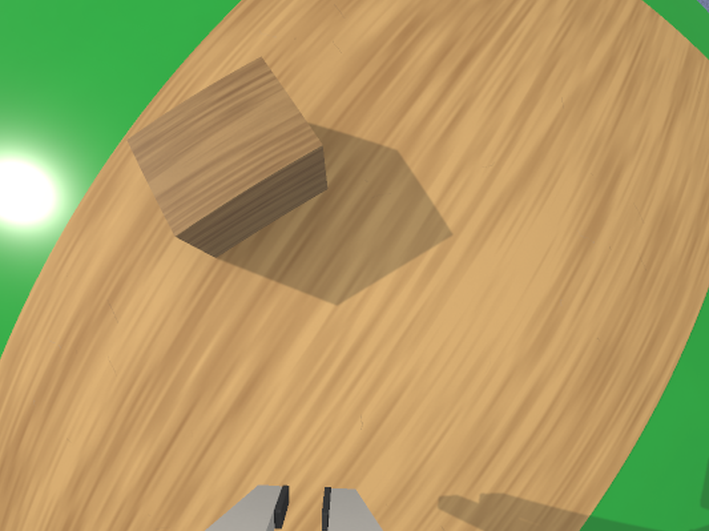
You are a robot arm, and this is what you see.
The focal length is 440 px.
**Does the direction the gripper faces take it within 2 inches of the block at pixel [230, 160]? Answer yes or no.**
no

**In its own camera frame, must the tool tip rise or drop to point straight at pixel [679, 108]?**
up

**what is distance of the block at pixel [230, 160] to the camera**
5 inches

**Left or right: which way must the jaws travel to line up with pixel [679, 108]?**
right

